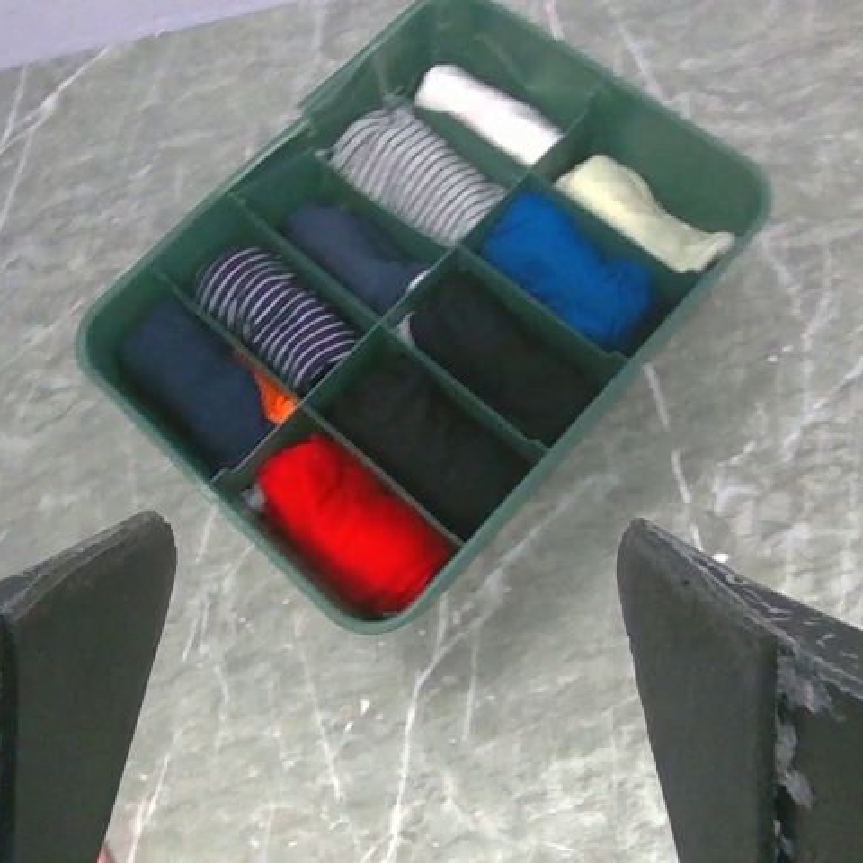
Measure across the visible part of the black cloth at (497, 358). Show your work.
True size: about 4.4 cm
Endpoints: (471, 390), (526, 326)
Size in pixels = sqrt((526 - 471)^2 + (390 - 326)^2) = 84 px
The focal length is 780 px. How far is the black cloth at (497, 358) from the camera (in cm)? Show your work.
Depth = focal length * true size / size in pixels = 780 * 4.4 / 84 = 40.9 cm
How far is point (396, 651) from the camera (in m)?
0.421
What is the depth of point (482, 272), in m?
0.412
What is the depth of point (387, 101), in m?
0.470
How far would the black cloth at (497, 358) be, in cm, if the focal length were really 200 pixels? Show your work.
Depth = focal length * true size / size in pixels = 200 * 4.4 / 84 = 10.5 cm
